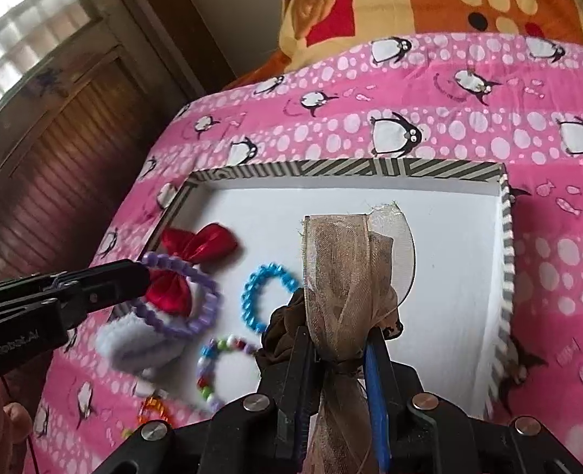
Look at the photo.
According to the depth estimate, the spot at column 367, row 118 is 33 cm from the camera.
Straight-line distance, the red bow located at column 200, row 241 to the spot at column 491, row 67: 36 cm.
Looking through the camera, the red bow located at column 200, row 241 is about 32 cm away.
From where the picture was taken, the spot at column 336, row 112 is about 36 cm away.
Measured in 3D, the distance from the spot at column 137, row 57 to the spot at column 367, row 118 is 57 cm.
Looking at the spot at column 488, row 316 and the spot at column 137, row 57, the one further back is the spot at column 137, row 57.
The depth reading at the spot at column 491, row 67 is 29 cm.
